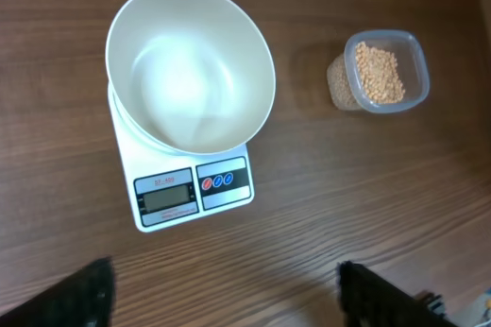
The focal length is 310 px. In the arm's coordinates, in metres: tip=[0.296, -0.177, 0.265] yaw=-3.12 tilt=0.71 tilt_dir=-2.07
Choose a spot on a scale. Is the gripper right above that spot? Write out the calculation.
Scale: pixel (194, 186)
Spot straight below the gripper: (138, 229)
Offset right in the image ≈ 0.061 m
Offset up in the image ≈ 0.050 m
Image right, in the arm's axes = (cos(yaw), sin(yaw)) = (cos(-3.12), sin(-3.12)) = (-1.000, -0.022)
Image up, in the arm's axes = (-sin(yaw), cos(yaw)) = (0.022, -1.000)
Move = offset right * image right + offset up * image up = 0.061 * (-1.000, -0.022) + 0.050 * (0.022, -1.000) = (-0.060, -0.051) m
New position = tip + move = (0.296, -0.177) + (-0.060, -0.051) = (0.236, -0.228) m
Length of the move = sqrt((-0.060)^2 + (-0.051)^2) = 0.079 m
Lined up (within 0.02 m)? 0.079 >= 0.02, so no
